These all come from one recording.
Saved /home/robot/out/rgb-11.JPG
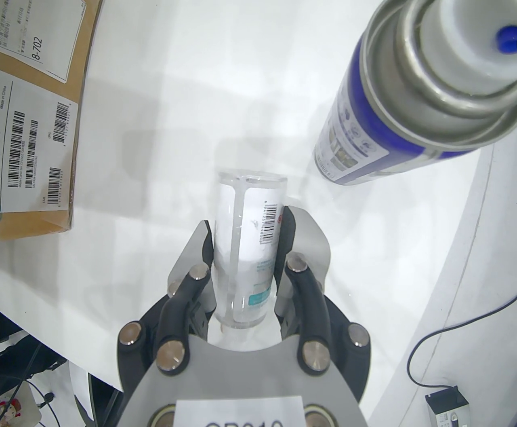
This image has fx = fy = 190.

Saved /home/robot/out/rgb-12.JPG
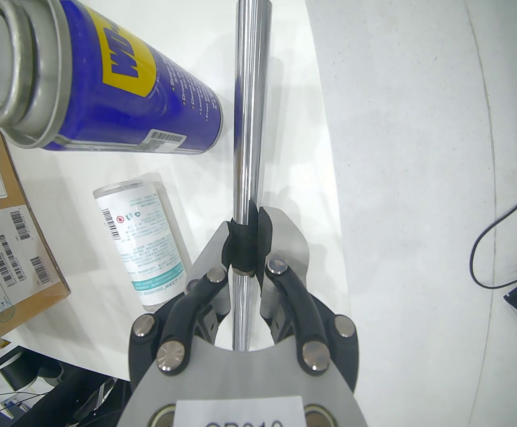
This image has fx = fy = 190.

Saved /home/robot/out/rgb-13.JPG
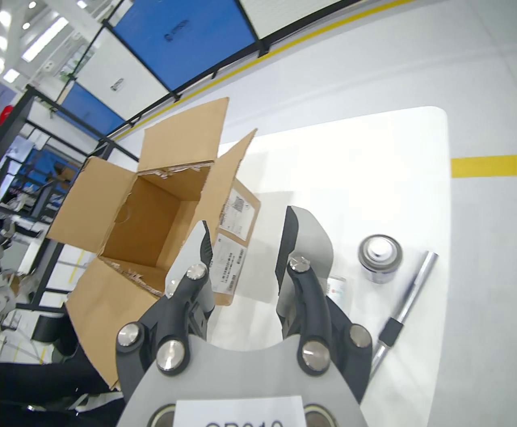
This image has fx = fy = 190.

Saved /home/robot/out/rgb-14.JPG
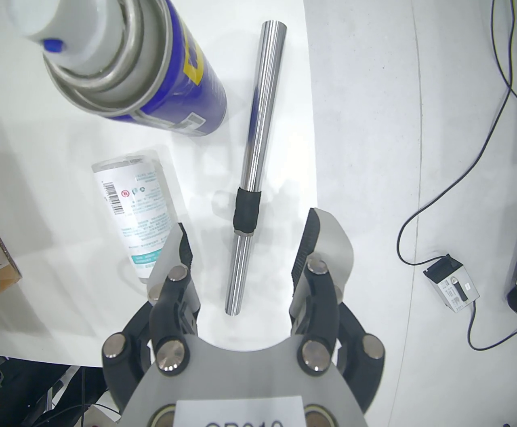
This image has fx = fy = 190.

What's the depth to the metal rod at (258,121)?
13.4 cm

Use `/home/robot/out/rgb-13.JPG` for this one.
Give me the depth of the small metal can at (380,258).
21.0 cm

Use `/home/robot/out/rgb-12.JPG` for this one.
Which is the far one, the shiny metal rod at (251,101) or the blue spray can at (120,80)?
the shiny metal rod

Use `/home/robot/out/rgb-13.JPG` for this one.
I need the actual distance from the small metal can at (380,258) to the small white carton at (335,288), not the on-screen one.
8.7 cm

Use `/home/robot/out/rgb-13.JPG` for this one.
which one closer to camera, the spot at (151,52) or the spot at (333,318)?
the spot at (333,318)

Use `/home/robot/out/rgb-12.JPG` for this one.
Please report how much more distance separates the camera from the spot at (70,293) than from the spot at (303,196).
10.8 cm

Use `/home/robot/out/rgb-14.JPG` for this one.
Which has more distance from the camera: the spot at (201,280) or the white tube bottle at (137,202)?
the spot at (201,280)

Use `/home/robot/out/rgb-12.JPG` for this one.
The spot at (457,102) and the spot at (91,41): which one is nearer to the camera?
the spot at (91,41)

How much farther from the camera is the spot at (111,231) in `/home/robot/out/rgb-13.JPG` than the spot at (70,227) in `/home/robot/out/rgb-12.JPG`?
28.7 cm

